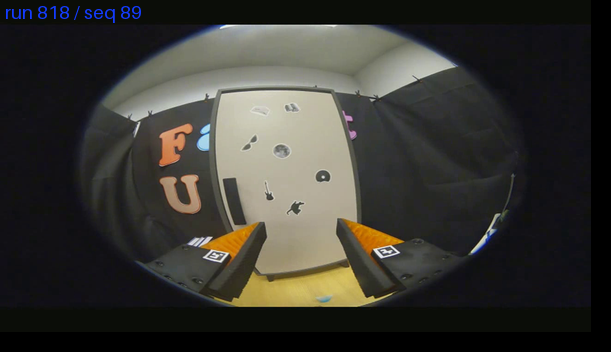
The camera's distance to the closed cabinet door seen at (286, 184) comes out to 0.373 metres.
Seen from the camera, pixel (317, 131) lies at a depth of 0.406 metres.
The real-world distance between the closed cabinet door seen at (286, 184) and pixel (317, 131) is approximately 0.189 metres.
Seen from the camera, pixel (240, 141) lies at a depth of 0.349 metres.
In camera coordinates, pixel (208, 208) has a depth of 0.731 metres.
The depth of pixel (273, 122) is 0.376 metres.
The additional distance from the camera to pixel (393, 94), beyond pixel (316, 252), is 0.575 metres.
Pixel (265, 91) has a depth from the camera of 0.382 metres.
